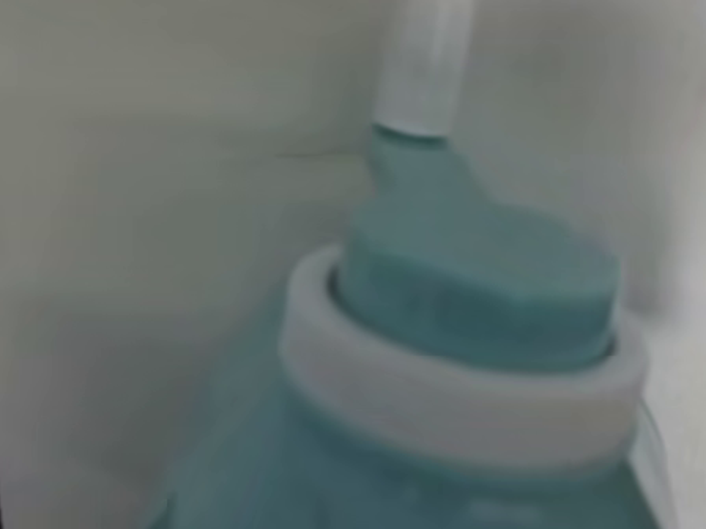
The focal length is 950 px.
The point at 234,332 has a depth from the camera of 16.0 centimeters.
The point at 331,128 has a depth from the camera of 14.7 centimeters.
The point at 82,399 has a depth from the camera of 16.9 centimeters.
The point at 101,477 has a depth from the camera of 17.4 centimeters.
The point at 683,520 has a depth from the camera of 16.2 centimeters.
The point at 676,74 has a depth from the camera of 13.8 centimeters.
